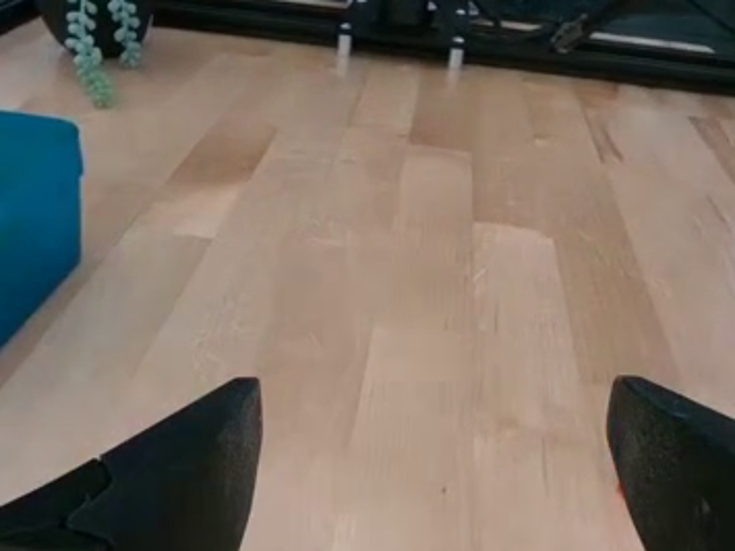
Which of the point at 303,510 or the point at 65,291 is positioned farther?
the point at 65,291

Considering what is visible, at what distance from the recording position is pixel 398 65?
61.9 cm

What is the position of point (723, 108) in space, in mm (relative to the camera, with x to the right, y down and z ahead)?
(320, -150, 606)

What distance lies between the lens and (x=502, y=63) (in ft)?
2.102

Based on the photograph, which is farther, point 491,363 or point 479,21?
point 479,21

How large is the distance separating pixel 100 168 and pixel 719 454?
0.400 m

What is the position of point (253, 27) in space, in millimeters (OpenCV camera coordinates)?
(-110, -240, 656)

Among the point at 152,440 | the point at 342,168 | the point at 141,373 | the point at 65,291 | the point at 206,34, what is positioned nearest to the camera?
the point at 152,440

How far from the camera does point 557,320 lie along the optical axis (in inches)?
12.77

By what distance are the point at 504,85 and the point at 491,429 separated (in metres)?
0.415

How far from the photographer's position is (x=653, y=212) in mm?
426

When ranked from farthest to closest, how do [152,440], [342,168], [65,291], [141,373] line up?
[342,168], [65,291], [141,373], [152,440]

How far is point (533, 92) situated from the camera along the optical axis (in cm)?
59.2

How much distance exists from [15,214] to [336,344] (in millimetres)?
140

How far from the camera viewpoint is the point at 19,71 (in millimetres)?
527

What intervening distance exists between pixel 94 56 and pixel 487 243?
34.6 cm

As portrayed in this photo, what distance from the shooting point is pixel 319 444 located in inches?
9.80

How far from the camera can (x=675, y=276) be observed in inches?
14.42

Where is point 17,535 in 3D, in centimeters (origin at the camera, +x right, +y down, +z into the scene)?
(-3.2, 2.4, 6.0)

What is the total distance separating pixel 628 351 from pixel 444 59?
0.408 m

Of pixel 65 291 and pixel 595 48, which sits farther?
pixel 595 48

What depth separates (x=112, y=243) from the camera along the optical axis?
0.344 meters

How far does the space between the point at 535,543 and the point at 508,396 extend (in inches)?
2.71
